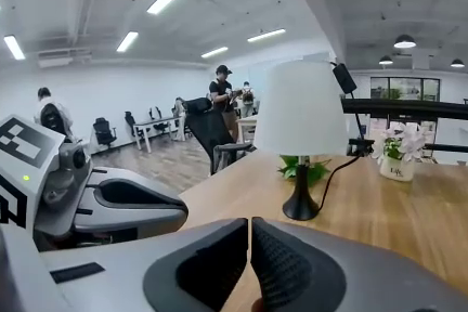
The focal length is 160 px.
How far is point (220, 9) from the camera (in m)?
4.00
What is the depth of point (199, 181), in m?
2.32
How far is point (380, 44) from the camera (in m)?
4.99
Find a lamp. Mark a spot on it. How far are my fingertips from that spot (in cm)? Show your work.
Where the fingertips would meet: pixel (240, 214), depth ≈ 10.7 cm
Lamp: pixel (302, 113), depth ≈ 28.7 cm
Forward = object depth − fingertip depth = 28.7 − 10.7 = 18.0 cm
Right of the fingertips ≈ 10.0 cm
Down from the fingertips ≈ -9.6 cm
Distance = √(forward² + right² + down²) = √(18.0² + 10.0² + (-9.6)²) = 22.7 cm
